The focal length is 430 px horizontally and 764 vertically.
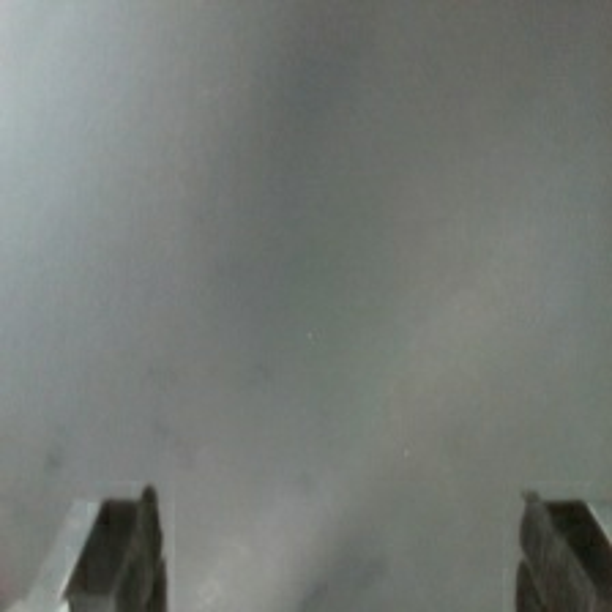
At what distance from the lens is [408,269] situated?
145 mm

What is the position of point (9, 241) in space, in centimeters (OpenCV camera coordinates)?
(-9.0, -1.0, 13.0)

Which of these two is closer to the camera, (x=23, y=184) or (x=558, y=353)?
(x=23, y=184)

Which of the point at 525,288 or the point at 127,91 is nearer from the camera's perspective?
the point at 127,91

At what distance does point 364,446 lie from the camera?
0.159 meters

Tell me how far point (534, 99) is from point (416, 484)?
86 mm

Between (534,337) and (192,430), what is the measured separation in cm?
12.3

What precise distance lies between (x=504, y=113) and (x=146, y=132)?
4.31 inches

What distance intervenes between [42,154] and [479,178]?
5.23 inches

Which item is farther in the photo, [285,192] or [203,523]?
[203,523]

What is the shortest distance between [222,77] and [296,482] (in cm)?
8.4

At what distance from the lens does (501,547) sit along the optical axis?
17.7cm

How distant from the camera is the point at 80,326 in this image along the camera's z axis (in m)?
0.138

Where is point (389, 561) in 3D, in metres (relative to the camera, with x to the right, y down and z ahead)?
(0.032, 0.059, 0.173)

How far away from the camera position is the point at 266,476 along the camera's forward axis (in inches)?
6.22

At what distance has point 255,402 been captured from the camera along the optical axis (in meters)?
0.151

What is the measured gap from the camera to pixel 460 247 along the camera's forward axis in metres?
0.145

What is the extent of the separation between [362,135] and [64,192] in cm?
8.9

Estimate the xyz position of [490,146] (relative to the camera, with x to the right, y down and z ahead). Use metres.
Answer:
(0.057, -0.028, 0.138)

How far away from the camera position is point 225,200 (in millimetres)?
133

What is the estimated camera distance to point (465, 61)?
0.131 m
